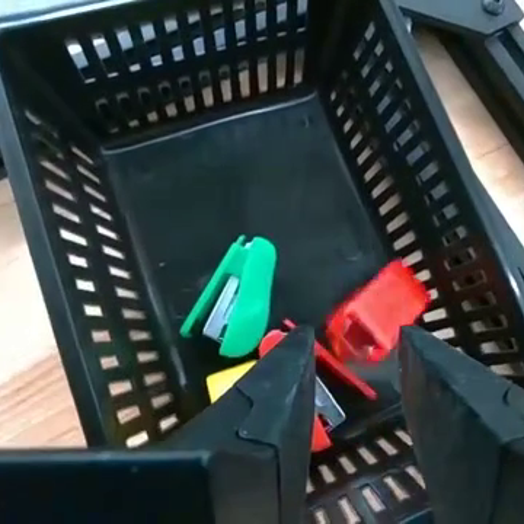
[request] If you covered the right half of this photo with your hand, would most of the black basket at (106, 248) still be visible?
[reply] yes
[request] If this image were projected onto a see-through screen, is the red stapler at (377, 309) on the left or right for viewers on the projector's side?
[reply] right
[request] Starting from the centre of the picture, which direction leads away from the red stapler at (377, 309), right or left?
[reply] left
